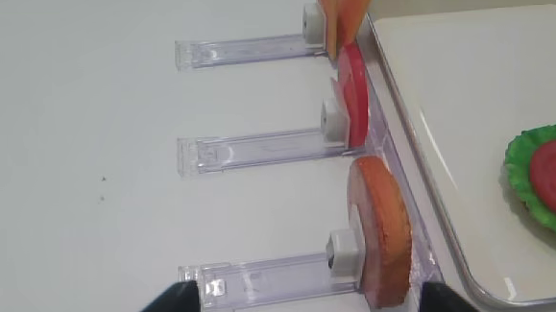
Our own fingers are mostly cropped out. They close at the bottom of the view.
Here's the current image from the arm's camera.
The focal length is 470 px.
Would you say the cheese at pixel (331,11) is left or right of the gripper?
right
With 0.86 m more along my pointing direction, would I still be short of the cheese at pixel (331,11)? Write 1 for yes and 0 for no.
0
